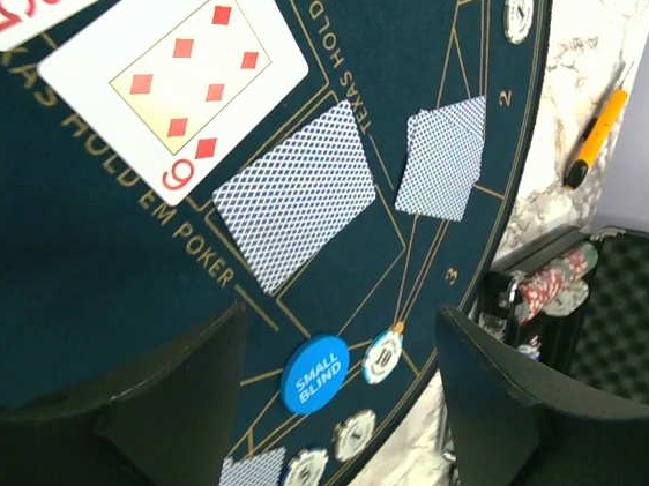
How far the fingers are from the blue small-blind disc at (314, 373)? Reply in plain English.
Distance is 129 millimetres.
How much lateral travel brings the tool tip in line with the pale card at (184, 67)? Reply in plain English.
59 millimetres left, approximately.
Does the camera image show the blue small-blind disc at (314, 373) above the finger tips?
No.
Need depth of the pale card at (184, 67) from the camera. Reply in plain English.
Looks like 166 millimetres.
